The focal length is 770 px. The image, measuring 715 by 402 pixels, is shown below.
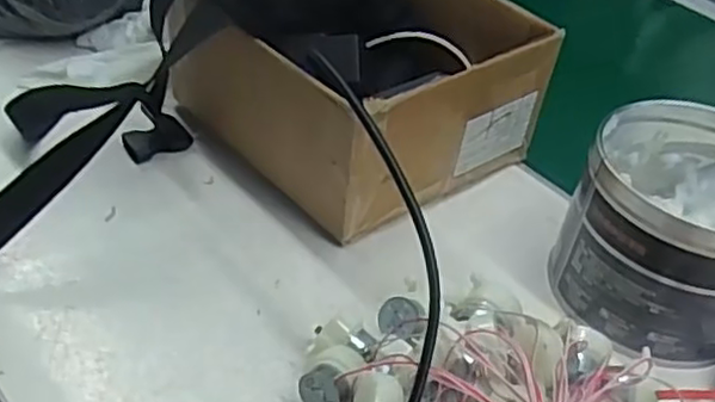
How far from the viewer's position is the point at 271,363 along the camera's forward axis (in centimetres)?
41.5

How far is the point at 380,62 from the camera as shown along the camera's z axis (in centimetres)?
58.8

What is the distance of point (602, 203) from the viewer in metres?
0.43

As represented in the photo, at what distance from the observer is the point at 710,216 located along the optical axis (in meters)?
0.48

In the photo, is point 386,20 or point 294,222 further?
point 386,20

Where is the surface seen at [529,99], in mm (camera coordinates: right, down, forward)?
(119, -70, 536)

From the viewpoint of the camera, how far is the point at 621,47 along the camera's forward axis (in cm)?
129.9

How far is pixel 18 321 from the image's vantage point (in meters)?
0.42

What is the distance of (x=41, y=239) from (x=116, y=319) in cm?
8.0

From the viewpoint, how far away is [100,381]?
39.5cm

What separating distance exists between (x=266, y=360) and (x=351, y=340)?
0.164 feet

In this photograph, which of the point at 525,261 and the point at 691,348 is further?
the point at 525,261

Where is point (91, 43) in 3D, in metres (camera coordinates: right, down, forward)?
(-0.217, -0.127, 0.642)

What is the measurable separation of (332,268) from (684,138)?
237 millimetres

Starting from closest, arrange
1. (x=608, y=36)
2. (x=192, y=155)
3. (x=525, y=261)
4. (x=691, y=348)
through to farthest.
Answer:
(x=691, y=348) < (x=525, y=261) < (x=192, y=155) < (x=608, y=36)

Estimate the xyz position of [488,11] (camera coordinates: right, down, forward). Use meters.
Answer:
(0.094, -0.135, 0.558)

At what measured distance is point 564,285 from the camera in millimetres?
467

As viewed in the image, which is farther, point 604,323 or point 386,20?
point 386,20

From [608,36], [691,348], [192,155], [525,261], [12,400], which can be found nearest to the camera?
[12,400]

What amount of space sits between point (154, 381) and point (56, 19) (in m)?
0.34

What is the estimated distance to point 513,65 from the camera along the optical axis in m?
0.50

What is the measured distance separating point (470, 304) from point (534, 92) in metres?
0.18

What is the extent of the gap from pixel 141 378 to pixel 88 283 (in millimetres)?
79
